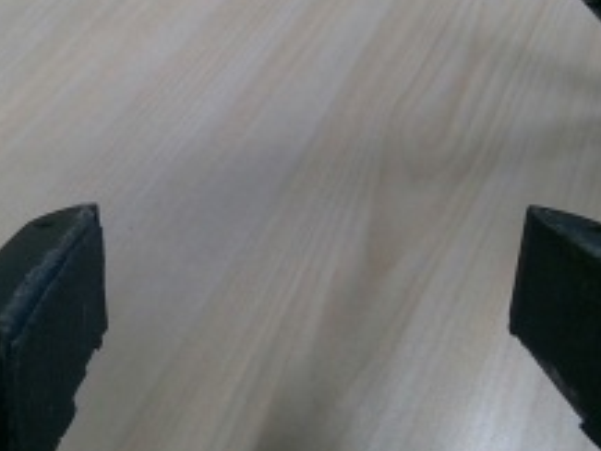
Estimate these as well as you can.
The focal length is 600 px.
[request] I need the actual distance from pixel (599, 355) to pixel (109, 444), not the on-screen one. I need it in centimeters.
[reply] 10.7
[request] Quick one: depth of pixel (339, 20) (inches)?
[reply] 9.1
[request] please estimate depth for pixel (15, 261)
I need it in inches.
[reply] 3.1
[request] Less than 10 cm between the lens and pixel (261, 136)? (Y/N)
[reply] N
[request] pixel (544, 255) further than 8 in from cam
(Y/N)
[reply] N
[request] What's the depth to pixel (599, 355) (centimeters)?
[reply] 8.5
